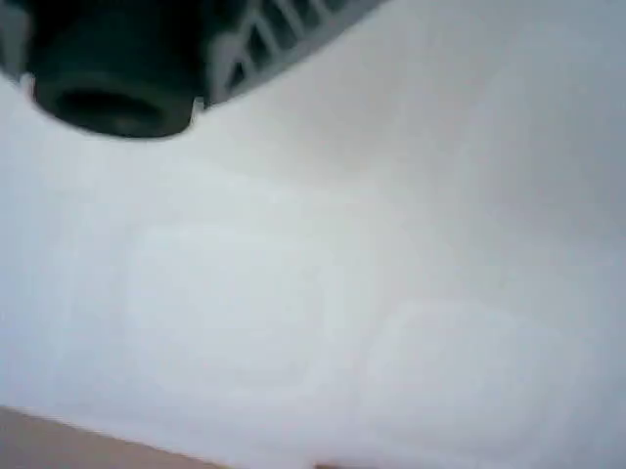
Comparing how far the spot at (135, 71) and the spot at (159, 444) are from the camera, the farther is the spot at (159, 444).
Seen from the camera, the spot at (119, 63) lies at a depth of seven centimetres.
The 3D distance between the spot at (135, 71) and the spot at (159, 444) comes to sixteen centimetres.
